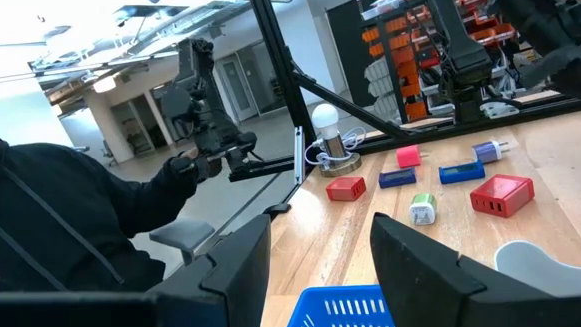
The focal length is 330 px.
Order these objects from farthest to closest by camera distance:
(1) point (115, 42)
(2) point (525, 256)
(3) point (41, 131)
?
(1) point (115, 42)
(3) point (41, 131)
(2) point (525, 256)

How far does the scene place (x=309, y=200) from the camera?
0.63m

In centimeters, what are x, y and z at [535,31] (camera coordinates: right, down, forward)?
(31.8, -17.1, 42.4)

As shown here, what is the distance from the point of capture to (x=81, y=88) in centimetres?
436.1

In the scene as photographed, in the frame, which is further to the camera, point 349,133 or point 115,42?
point 115,42

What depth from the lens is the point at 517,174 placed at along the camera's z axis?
1.515 feet

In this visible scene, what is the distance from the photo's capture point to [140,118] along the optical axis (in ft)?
15.08

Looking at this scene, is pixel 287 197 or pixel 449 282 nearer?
pixel 449 282

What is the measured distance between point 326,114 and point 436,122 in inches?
10.56

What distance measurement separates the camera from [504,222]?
1.229 feet

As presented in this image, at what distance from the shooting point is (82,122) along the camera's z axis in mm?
4357

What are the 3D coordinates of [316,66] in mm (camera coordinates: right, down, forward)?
(378, -1415, 4787)

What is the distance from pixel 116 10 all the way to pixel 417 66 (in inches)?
150.79

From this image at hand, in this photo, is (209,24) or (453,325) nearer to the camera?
(453,325)

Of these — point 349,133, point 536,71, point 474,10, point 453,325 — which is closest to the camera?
point 453,325

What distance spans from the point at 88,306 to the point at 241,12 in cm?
526.5

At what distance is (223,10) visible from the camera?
472.0 cm

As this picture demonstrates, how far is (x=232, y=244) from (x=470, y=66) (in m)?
0.67

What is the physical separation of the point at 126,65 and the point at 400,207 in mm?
4865

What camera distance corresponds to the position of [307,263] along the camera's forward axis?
43.6 cm

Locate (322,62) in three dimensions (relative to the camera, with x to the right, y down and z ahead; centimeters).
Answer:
(46.4, -146.9, 477.0)

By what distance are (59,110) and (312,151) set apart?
4766mm

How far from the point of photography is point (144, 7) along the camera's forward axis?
427.6 cm
